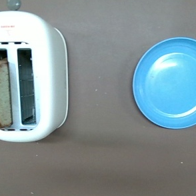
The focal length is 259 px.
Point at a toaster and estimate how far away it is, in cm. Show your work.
Position in the image: (47, 70)
Edges: (16, 11), (16, 141)
Size in the image = 141 - 11 = 130 px
Physical size ≈ 21.6 cm
Depth = focal length * physical size / size in the image = 259 * 21.6 / 130 = 43.0 cm
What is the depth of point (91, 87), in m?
0.595
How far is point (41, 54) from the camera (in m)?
0.426
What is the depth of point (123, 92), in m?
0.596
